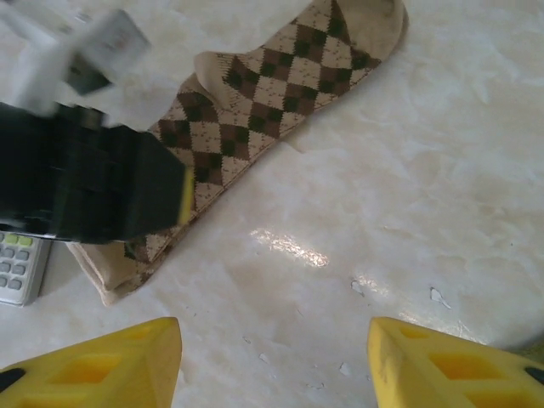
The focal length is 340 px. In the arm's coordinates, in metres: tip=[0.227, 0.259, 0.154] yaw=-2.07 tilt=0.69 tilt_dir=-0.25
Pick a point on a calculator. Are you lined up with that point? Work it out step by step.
Calculator: at (23, 254)
Going straight down, the gripper lands at: (314, 301)
Offset right in the image ≈ -0.227 m
Offset up in the image ≈ 0.034 m
Image right, in the arm's axes = (cos(yaw), sin(yaw)) = (cos(-2.07), sin(-2.07)) = (-0.479, -0.878)
Image up, in the arm's axes = (-sin(yaw), cos(yaw)) = (0.878, -0.479)
Move = offset right × image right + offset up × image up = -0.227 × (-0.479, -0.878) + 0.034 × (0.878, -0.479) = (0.139, 0.183) m
Goal = tip + move = (0.227, 0.259) + (0.139, 0.183) = (0.366, 0.442) m
Length of the move = √(0.139² + 0.183²) = 0.230 m
Lined up (within 0.02 m)? 0.230 ≥ 0.02, so no
